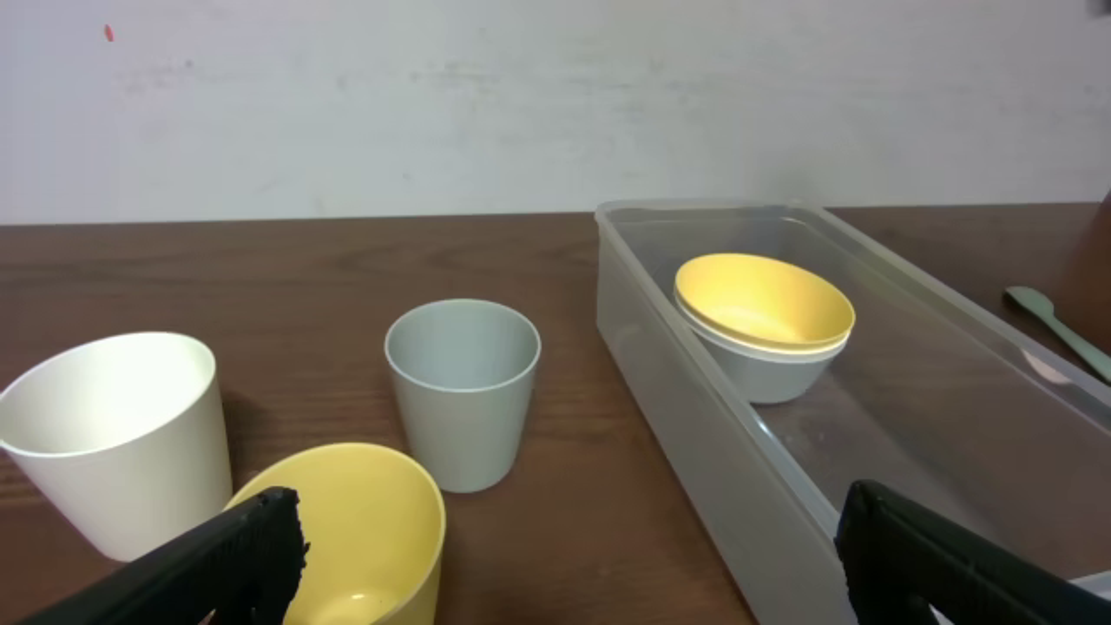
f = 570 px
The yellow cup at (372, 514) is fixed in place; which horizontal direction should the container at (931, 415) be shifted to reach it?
left
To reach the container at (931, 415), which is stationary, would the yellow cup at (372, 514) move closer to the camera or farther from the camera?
farther
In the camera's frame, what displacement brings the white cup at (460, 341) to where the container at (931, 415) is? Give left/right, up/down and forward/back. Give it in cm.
28.4 cm to the right / 4.7 cm down / 2.5 cm forward
